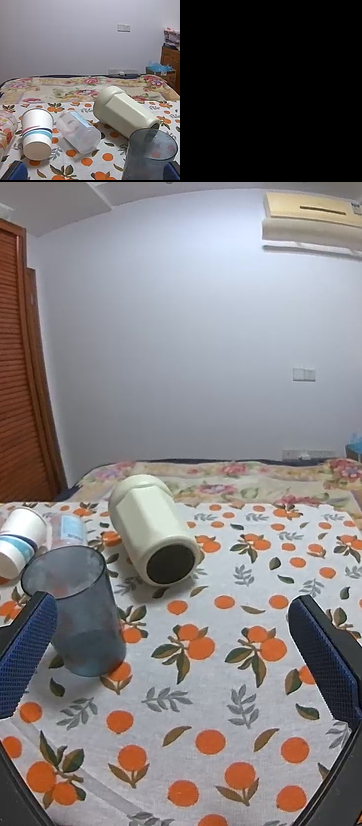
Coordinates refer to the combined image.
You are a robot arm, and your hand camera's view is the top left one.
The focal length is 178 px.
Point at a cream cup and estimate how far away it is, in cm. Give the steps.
Position in the image: (123, 114)
Edge pixels: (114, 129), (135, 101)
Size in pixels = sqrt((135 - 114)^2 + (129 - 101)^2) = 35 px
True size: about 7.6 cm
Distance from the camera = focal length * true size / size in pixels = 178 * 7.6 / 35 = 38.7 cm
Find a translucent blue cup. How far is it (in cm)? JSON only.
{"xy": [145, 168], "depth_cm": 20.5}
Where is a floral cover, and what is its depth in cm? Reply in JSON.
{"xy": [85, 86], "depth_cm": 136.0}
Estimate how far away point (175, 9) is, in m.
2.047
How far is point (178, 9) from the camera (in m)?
2.048
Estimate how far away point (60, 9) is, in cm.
185.9
